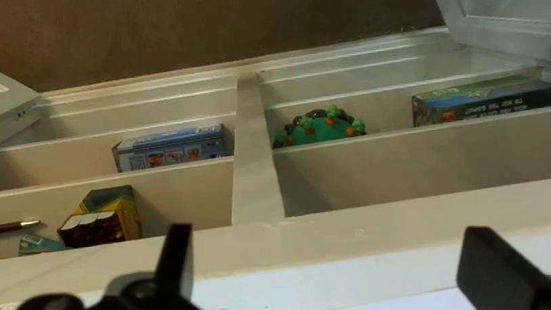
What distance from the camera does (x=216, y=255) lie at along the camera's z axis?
0.297 metres

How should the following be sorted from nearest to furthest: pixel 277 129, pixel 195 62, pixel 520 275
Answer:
pixel 520 275 → pixel 277 129 → pixel 195 62

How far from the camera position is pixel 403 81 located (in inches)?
48.67

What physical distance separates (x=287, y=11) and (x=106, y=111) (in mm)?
522

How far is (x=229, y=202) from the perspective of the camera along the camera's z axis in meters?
0.682

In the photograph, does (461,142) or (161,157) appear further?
(161,157)

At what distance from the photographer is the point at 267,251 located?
0.969ft

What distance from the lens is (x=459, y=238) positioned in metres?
0.282

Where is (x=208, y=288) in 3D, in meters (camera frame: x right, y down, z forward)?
(-0.038, 0.076, 0.275)

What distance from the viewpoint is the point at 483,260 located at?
0.149 metres

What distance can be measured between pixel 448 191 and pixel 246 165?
0.312 m

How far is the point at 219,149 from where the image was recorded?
2.938 feet

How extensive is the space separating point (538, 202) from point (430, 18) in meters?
1.119

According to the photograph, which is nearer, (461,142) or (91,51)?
(461,142)

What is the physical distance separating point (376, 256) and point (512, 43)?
2.678 ft

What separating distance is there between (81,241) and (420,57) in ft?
3.060

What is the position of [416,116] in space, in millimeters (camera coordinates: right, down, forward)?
(255, -69, 944)

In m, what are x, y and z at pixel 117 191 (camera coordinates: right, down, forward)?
(-0.214, 0.049, 0.654)

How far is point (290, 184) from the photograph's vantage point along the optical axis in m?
0.686

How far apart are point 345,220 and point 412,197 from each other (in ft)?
1.324

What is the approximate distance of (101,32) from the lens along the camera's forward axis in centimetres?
127.8

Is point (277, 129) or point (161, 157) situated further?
point (277, 129)

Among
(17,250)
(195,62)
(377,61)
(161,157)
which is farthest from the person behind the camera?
(195,62)
